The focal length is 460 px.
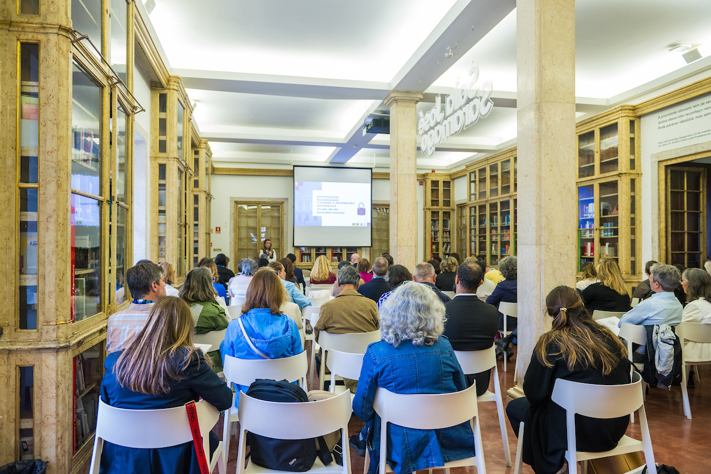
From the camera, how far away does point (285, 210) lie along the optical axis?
13164 mm

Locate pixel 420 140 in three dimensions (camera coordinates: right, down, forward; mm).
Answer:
(918, -1363, 6535)

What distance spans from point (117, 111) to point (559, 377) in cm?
349

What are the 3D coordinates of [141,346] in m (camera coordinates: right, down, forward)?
(-0.82, 0.42, 1.76)

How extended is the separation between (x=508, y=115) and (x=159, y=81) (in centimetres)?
665

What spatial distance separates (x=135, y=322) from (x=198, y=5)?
4.25 m

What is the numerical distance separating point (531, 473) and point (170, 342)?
213cm

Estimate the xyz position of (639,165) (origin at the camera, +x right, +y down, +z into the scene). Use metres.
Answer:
(4.60, -1.17, 7.48)

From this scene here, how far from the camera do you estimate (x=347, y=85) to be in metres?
6.95

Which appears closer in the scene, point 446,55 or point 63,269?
point 63,269

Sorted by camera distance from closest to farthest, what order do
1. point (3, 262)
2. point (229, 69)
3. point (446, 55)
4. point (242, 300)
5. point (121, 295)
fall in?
point (3, 262)
point (121, 295)
point (242, 300)
point (446, 55)
point (229, 69)

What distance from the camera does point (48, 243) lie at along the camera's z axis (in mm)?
2406

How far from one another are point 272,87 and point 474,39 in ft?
9.98

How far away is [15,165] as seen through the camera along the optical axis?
2.38m

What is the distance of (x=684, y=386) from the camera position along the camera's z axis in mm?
3461

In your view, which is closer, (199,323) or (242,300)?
(199,323)

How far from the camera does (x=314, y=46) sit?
6.49 m

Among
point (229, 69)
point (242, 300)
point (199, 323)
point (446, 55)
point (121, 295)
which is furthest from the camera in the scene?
point (229, 69)

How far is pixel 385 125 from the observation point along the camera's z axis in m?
8.54

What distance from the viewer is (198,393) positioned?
1.84 meters

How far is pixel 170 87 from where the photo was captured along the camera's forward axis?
21.1 ft

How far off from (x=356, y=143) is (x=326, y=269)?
16.4 ft

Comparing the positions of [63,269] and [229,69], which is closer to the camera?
[63,269]
